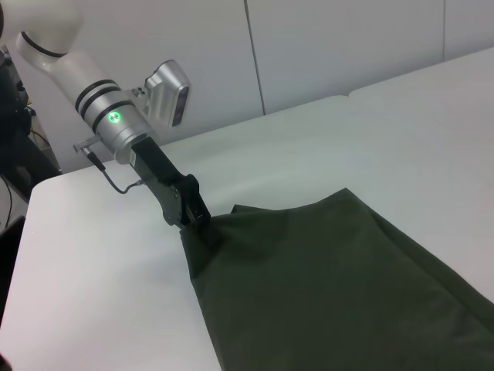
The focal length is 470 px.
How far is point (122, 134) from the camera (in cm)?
53.1
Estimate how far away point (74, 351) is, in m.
0.47
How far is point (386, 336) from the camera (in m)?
0.41
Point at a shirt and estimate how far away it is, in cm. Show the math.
Pixel: (333, 285)
Endpoints: (191, 279), (464, 279)
Size in pixels = 464 - 191 = 273 px
True size ≈ 28.1 cm
Distance = focal length * true size / size in pixels = 470 * 28.1 / 273 = 48.4 cm
